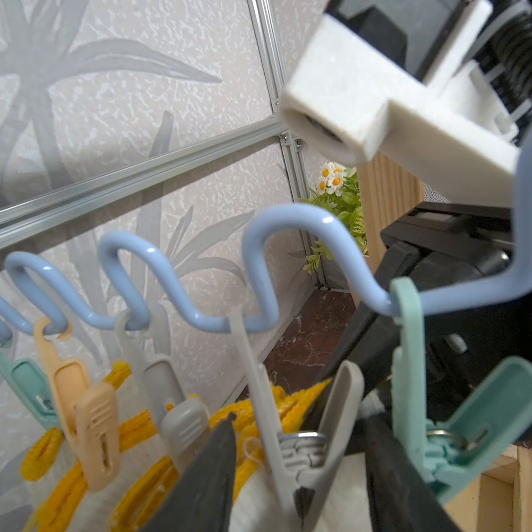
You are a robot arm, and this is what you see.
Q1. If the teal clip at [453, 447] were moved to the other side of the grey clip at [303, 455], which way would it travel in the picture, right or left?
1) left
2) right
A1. 1)

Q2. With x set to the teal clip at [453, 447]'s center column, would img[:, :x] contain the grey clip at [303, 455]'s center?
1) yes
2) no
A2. 1)

